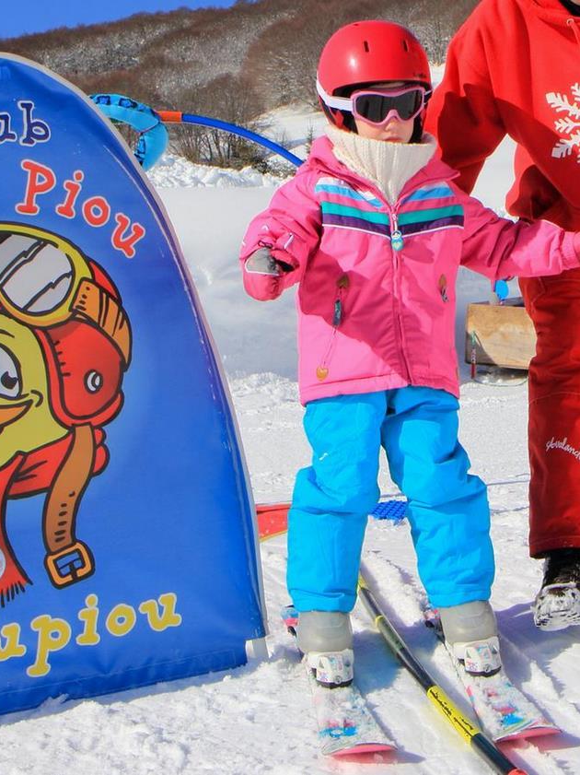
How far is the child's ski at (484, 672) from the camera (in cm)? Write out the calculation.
Endpoints: (453, 606), (526, 739)
Actual size: about 28.9 cm
Apparent size = sqrt((526 - 453)^2 + (739 - 606)^2) = 152 px
Focal length: about 1120 px
Distance = focal length * actual size / apparent size = 1120 * 28.9 / 152 = 212.9 cm
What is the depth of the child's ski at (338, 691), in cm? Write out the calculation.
Endpoints: (313, 611), (362, 756)
Actual size: about 28.0 cm
Apparent size = sqrt((362 - 313)^2 + (756 - 611)^2) = 153 px
Distance = focal length * actual size / apparent size = 1120 * 28.0 / 153 = 205.0 cm
